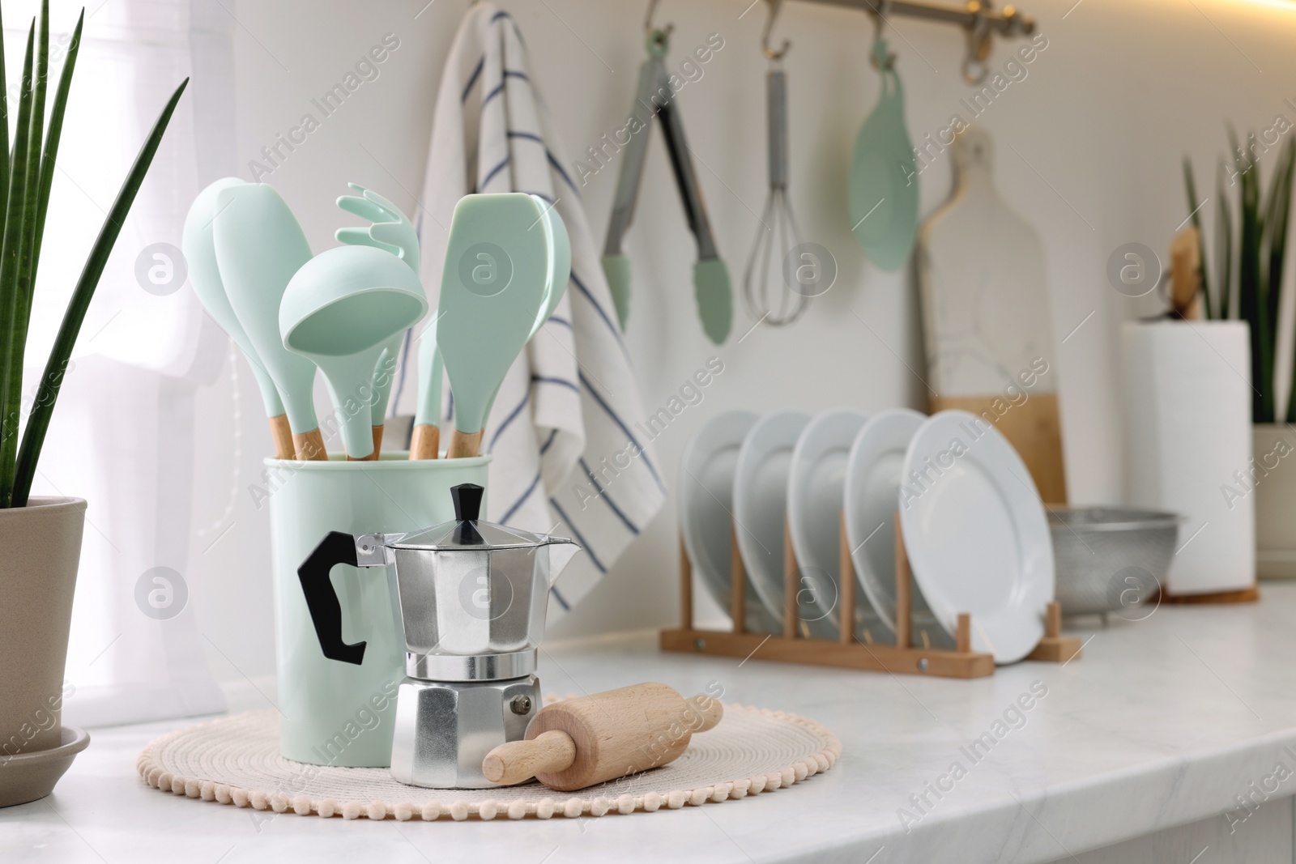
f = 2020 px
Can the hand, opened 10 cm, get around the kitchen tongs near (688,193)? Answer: Yes.
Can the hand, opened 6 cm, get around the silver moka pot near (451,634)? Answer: No.
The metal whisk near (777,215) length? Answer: Approx. 28.2 cm.
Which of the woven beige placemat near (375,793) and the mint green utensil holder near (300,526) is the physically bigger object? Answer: The woven beige placemat.
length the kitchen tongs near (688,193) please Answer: Approx. 26.2 cm.
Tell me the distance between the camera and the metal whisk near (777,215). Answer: Approx. 176.3 cm.
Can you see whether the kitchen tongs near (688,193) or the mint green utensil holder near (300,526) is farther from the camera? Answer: The kitchen tongs.
